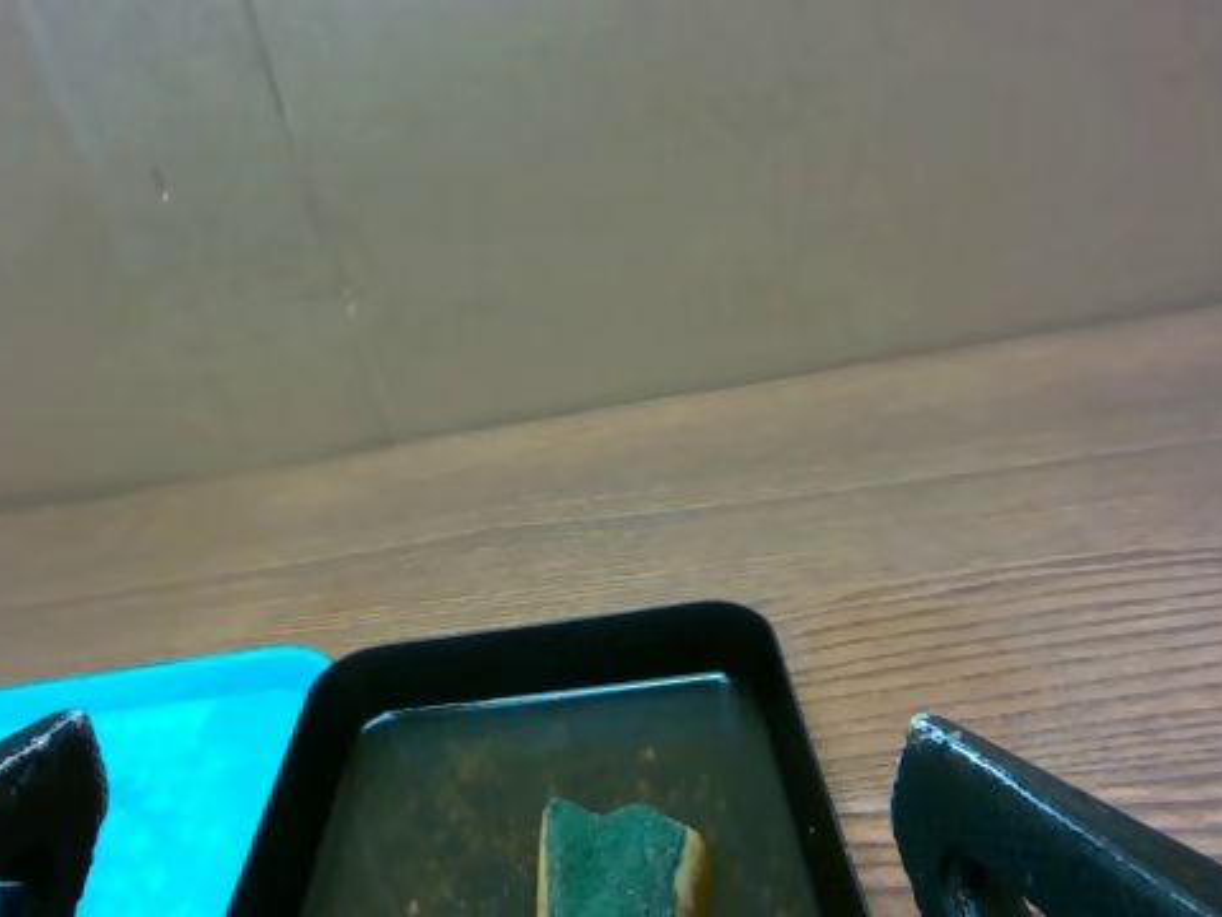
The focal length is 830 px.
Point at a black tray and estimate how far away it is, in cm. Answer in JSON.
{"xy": [436, 750], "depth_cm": 34.4}
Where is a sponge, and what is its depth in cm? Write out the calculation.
Position in the image: (622, 867)
Edges: (540, 857), (706, 857)
Size in pixels = 706 - 540 = 166 px
True size: about 5.1 cm
Depth = focal length * true size / size in pixels = 830 * 5.1 / 166 = 25.5 cm
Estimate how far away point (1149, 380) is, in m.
0.484
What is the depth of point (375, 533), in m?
0.532
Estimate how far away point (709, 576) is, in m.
0.413
